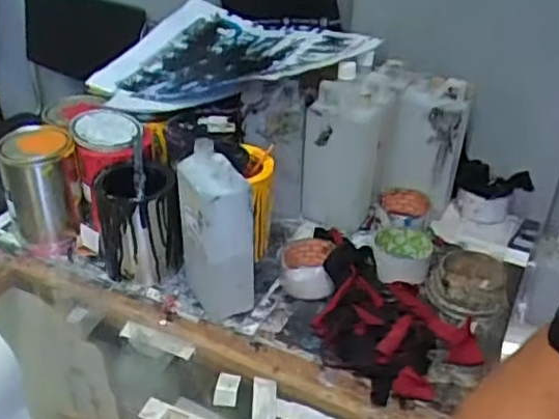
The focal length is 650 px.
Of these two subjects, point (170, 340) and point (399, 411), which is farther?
point (170, 340)

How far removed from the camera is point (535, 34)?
3.512 feet

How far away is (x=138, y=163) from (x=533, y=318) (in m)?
0.603

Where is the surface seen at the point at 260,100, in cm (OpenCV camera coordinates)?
(-2.7, -15.5, 91.7)

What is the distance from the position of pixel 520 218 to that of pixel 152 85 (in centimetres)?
61.6

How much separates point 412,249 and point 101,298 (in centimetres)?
44.1

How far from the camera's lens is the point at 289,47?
1.086m

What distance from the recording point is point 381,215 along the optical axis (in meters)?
0.975

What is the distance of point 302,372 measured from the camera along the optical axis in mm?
754

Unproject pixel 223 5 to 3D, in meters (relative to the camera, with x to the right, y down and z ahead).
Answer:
(-0.095, -0.345, 1.090)

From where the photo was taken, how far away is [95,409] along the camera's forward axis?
98.7cm

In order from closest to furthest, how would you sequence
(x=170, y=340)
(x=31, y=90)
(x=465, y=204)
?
(x=170, y=340) → (x=465, y=204) → (x=31, y=90)

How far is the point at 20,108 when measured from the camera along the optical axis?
1.488m

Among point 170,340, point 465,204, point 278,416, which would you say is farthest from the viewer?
point 465,204

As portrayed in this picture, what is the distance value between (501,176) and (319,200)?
0.964 ft

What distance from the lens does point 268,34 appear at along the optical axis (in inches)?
43.50

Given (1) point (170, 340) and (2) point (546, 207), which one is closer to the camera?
(1) point (170, 340)

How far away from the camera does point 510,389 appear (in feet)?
1.221

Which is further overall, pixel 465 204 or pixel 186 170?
pixel 465 204

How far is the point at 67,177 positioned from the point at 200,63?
294mm

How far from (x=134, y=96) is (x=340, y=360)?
0.520m

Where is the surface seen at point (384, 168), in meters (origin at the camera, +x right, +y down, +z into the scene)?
(0.166, -0.065, 1.039)

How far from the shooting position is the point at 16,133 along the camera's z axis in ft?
2.905
